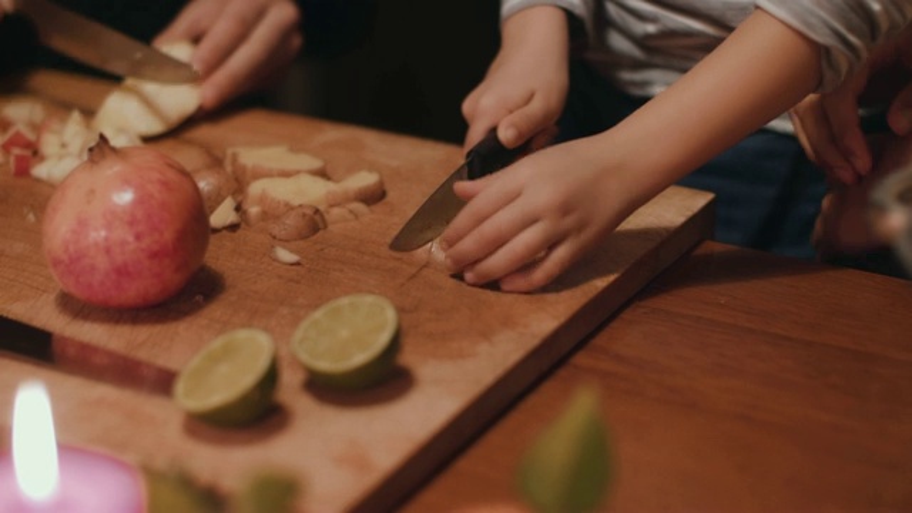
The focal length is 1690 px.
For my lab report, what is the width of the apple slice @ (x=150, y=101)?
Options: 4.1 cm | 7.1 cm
4.1 cm
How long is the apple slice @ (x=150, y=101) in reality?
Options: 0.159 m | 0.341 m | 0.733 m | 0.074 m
0.074 m
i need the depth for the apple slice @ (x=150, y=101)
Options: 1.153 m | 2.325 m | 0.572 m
1.153 m
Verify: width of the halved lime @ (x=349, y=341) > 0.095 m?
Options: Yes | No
No
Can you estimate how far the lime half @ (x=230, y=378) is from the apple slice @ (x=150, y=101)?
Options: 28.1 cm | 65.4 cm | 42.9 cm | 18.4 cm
42.9 cm
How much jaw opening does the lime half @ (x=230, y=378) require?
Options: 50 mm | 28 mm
50 mm
